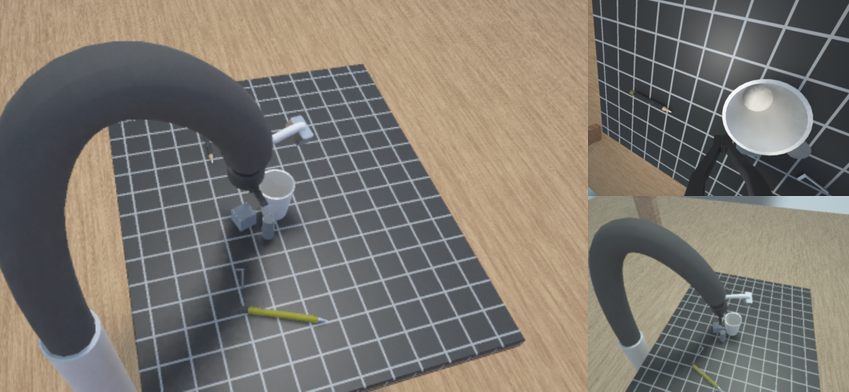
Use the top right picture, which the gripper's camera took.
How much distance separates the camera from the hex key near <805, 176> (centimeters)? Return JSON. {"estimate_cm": 17.1}
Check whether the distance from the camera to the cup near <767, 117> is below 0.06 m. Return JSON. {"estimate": false}
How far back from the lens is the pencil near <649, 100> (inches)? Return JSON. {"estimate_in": 8.5}
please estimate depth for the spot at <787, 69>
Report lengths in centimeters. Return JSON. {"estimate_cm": 14.6}
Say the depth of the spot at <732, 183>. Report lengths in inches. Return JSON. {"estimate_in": 8.7}
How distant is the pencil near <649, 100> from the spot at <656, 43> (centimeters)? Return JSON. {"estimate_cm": 11.4}
